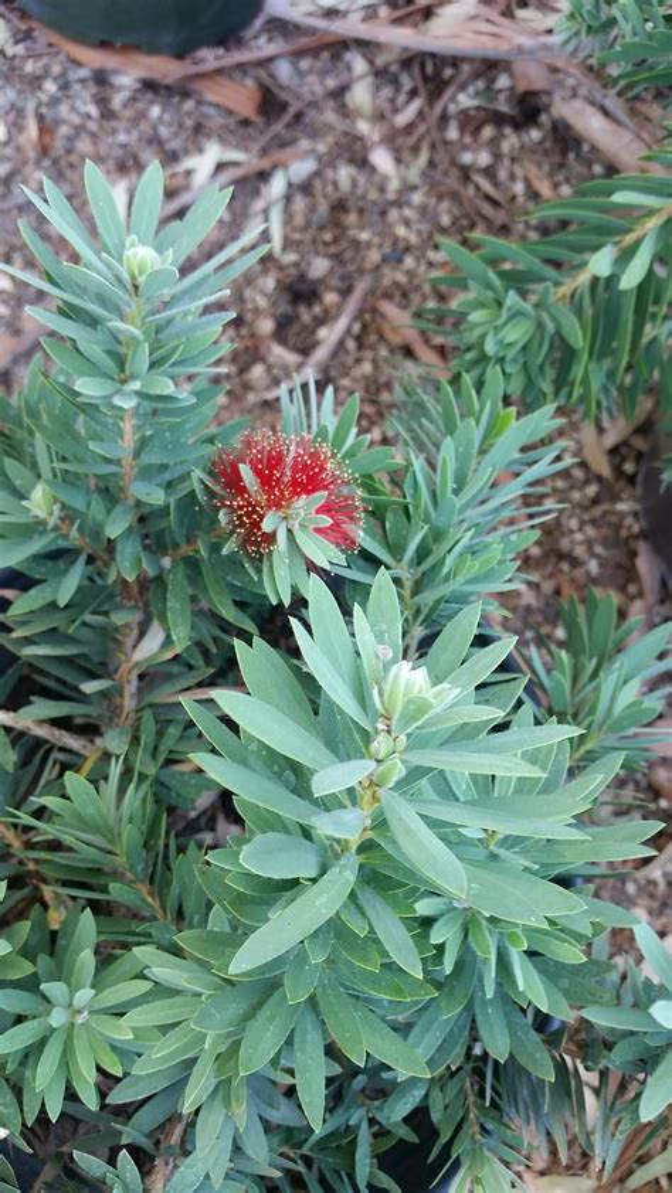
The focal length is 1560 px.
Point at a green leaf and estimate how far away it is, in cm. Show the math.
Pixel: (494, 818)
Endpoints: (413, 804), (583, 833)
Size in pixels = √((583 - 413)² + (833 - 804)²) = 172 px
Actual size ≈ 5.3 cm
Distance = focal length × actual size / size in pixels = 1560 × 5.3 / 172 = 48.1 cm
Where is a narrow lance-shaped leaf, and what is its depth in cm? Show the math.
Pixel: (298, 917)
Endpoints: (230, 972), (357, 866)
Size in pixels = √((357 - 230)² + (972 - 866)²) = 165 px
Actual size ≈ 5.0 cm
Distance = focal length × actual size / size in pixels = 1560 × 5.0 / 165 = 47.3 cm
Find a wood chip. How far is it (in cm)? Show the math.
Pixel: (162, 72)
Endpoints: (31, 21), (258, 104)
Size in pixels = √((258 - 31)² + (104 - 21)²) = 242 px
Actual size ≈ 14.9 cm
Distance = focal length × actual size / size in pixels = 1560 × 14.9 / 242 = 96.0 cm
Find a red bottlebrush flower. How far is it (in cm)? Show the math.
Pixel: (287, 492)
Endpoints: (214, 471), (362, 516)
Size in pixels = √((362 - 214)² + (516 - 471)²) = 155 px
Actual size ≈ 5.7 cm
Distance = focal length × actual size / size in pixels = 1560 × 5.7 / 155 = 57.4 cm
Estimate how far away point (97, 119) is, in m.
0.95
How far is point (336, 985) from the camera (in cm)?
52.0
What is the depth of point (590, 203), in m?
0.77
